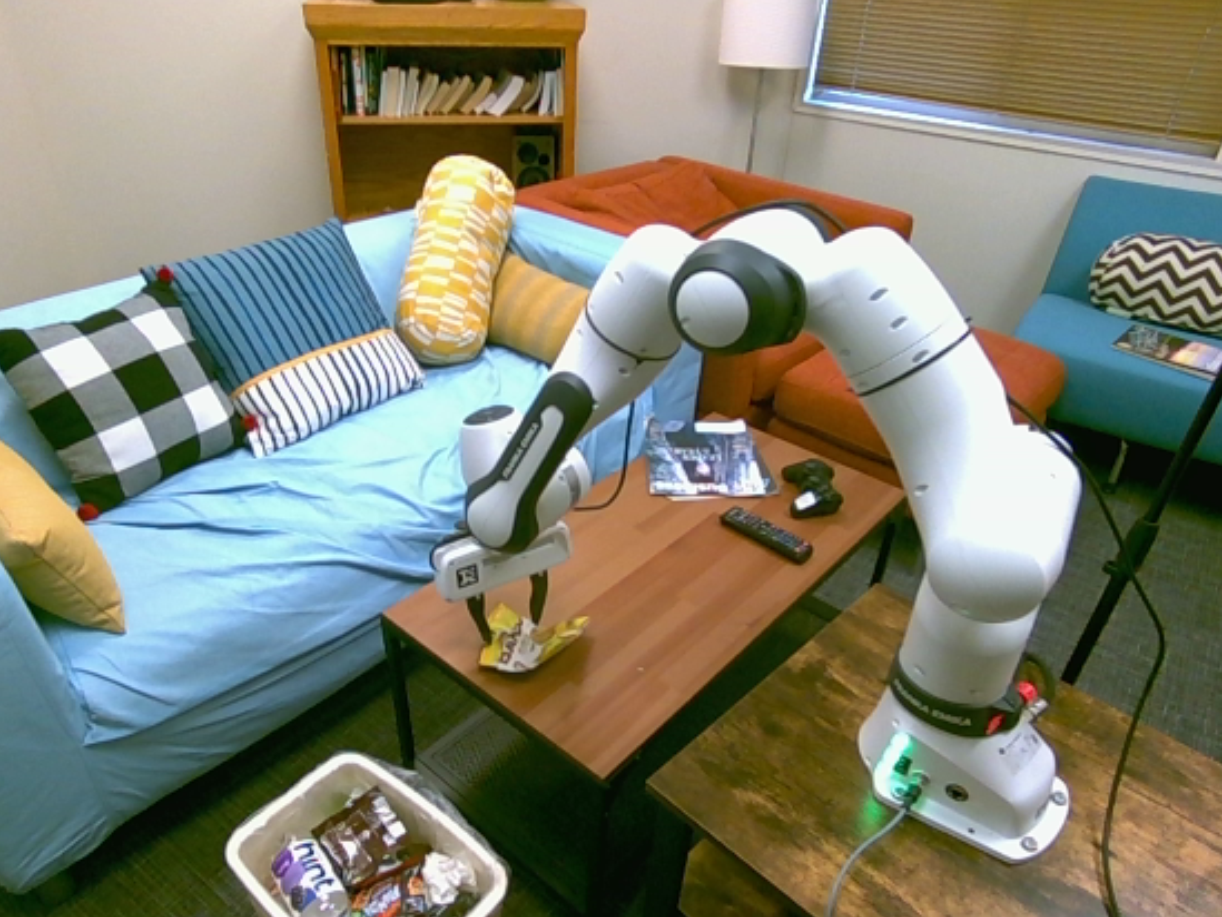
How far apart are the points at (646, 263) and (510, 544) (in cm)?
35.7
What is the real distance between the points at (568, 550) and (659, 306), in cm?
47.6
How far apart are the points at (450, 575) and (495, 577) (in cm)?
6.9
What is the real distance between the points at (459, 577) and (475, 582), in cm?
2.6
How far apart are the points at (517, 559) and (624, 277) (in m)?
0.476
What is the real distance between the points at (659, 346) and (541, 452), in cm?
17.3
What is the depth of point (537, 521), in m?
1.022
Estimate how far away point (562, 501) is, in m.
1.067
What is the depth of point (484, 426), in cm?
110.0
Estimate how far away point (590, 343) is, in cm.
92.5
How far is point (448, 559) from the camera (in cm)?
117.1
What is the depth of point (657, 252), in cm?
85.5
